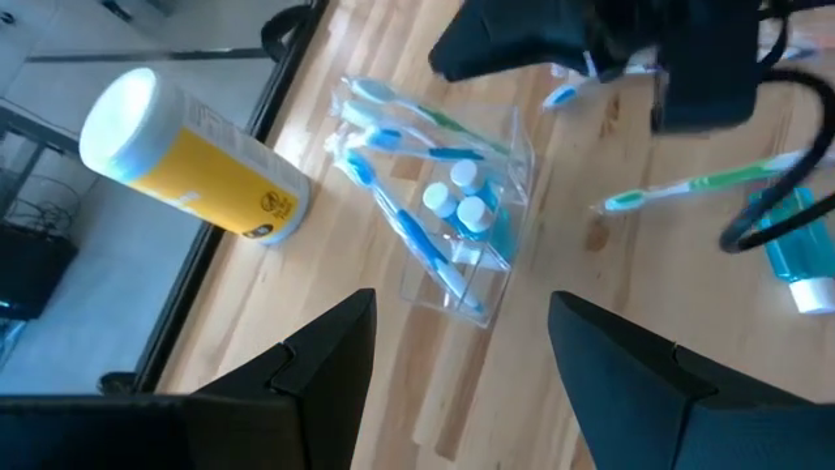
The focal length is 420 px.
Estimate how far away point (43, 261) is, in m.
2.263
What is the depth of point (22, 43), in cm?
328.4
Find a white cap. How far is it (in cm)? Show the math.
Location: (813, 291)
Edges: (812, 278), (812, 313)
Span in pixels = 313 - 278 = 35 px
True span ≈ 2.3 cm
Distance = focal length * true span / span in pixels = 420 * 2.3 / 35 = 27.6 cm
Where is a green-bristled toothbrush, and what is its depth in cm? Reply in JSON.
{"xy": [628, 201], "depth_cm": 35.0}
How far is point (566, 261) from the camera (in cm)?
37.1
